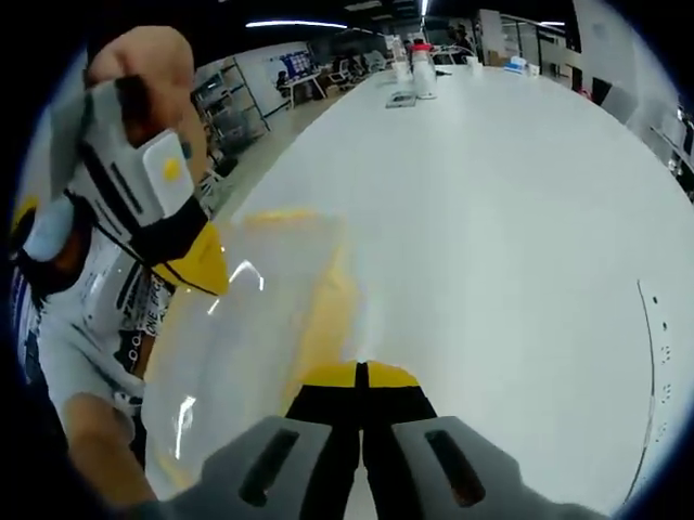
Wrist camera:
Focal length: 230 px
Query: Depth estimate for the white tabletop at (509, 216), please.
Result: Roughly 194 mm.
